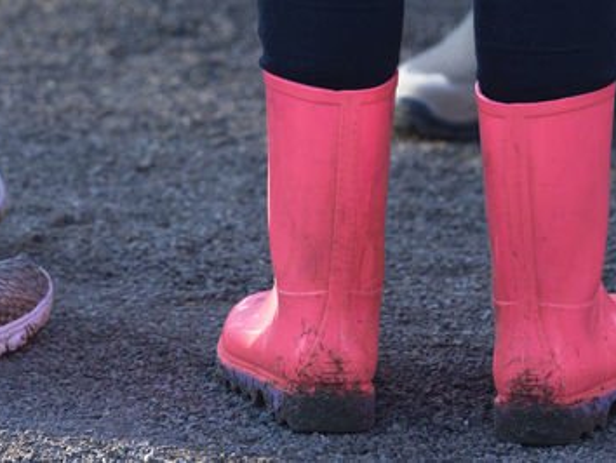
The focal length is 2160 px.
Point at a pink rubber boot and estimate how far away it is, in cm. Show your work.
Location: (561, 274)
Edge pixels: (540, 103), (578, 437)
Size in pixels = √((578 − 540)² + (437 − 103)²) = 336 px
Real size ≈ 19.0 cm
Depth = focal length × real size ÷ size in pixels = 2160 × 19.0 ÷ 336 = 122.1 cm
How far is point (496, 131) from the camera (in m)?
1.188
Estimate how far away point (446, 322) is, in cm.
142.8
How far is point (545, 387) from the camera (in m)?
1.220
